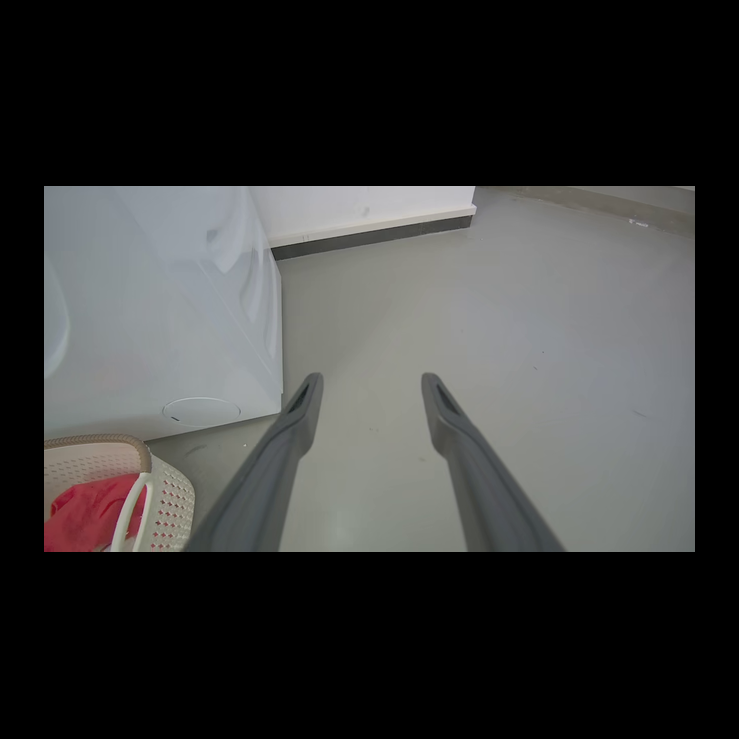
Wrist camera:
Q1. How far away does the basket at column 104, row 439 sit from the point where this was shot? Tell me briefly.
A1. Approximately 0.336 m.

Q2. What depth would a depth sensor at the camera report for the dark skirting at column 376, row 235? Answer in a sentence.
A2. Its depth is about 0.854 m.

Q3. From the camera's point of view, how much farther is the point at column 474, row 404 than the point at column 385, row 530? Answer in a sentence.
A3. That's about 0.115 m.

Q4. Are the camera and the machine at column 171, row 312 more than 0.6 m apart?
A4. No.

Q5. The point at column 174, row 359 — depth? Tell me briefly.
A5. Around 0.314 m.

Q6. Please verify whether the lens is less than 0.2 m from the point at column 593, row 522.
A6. No.

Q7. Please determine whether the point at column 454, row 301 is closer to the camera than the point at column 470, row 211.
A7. Yes.

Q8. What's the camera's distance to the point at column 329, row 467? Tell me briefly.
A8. Roughly 0.452 m from the viewpoint.

